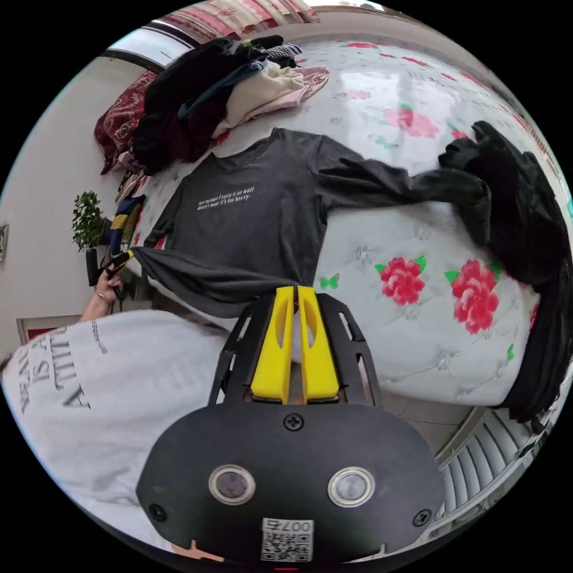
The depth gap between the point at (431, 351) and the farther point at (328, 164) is 7.2 cm.
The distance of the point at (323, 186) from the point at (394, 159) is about 20.0 cm.
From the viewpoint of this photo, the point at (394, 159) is 27.6 cm away.
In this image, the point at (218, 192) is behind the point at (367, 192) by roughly 15.7 cm.
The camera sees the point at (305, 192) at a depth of 34.6 cm.
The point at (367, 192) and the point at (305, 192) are 13.8 cm apart.
